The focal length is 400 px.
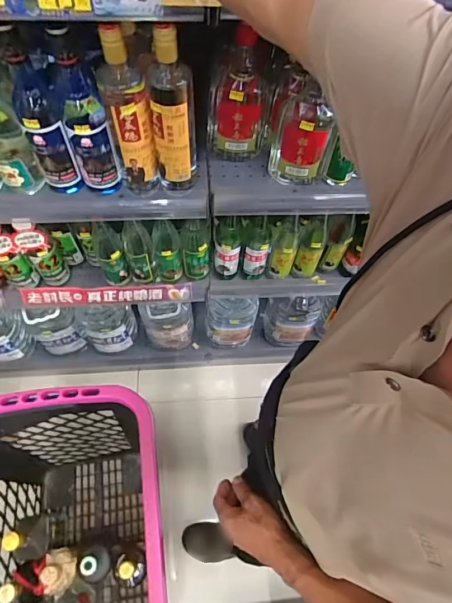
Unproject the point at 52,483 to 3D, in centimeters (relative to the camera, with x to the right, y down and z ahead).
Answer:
(-42.3, 44.3, 97.1)

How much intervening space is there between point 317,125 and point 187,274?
0.488 metres

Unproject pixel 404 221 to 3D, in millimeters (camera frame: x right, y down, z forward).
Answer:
(136, -61, 304)

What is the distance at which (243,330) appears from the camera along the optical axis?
1.186m

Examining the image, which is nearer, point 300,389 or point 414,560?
point 414,560

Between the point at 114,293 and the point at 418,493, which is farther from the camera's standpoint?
the point at 114,293

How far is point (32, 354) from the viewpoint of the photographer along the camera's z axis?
4.102ft

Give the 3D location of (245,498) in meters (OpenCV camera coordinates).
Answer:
(0.026, 0.262, 0.531)

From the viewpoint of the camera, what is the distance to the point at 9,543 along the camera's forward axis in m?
0.722

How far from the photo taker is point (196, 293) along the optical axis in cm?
102.2

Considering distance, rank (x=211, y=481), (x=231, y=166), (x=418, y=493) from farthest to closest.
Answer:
(x=211, y=481) → (x=231, y=166) → (x=418, y=493)

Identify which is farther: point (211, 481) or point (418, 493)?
point (211, 481)

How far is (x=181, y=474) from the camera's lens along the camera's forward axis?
1280mm

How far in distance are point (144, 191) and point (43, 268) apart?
36.9 centimetres

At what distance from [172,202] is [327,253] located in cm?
43.2

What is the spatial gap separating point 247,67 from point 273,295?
21.79 inches

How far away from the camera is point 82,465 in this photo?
1.008 m

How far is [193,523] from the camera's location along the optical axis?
1246 mm

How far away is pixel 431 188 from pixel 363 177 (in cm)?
9.1

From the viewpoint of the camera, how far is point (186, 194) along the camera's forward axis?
2.333ft

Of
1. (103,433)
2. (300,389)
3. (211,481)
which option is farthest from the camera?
(211,481)

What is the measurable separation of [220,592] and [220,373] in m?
0.650

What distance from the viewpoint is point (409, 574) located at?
0.872 ft
